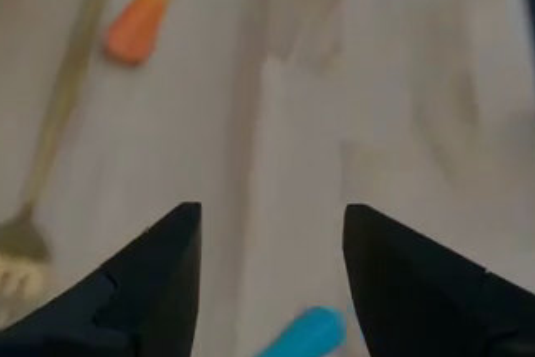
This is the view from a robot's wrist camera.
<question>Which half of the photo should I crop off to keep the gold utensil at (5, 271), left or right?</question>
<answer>right</answer>
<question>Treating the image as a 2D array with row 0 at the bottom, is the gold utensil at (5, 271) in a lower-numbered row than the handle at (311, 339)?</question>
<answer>no</answer>
